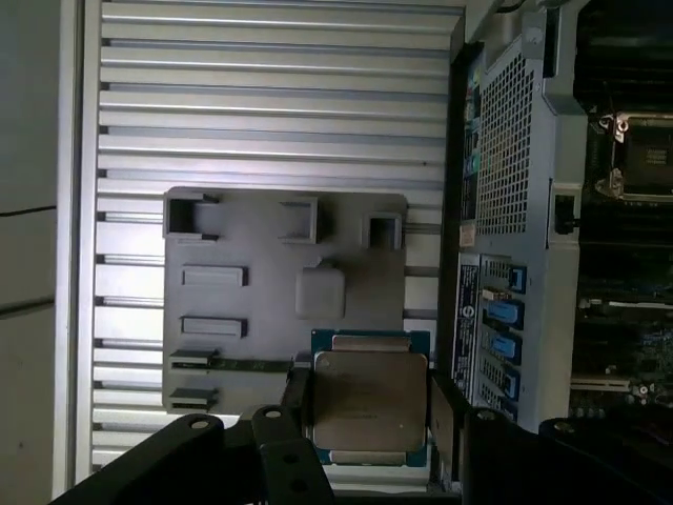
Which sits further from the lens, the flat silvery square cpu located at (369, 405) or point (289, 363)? point (289, 363)
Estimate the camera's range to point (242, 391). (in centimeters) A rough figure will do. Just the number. 38
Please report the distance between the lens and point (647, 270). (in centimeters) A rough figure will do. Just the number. 36
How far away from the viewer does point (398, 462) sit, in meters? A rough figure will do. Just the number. 0.16
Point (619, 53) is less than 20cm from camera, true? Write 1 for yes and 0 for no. 0
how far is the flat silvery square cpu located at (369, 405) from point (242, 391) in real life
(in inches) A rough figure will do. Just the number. 10
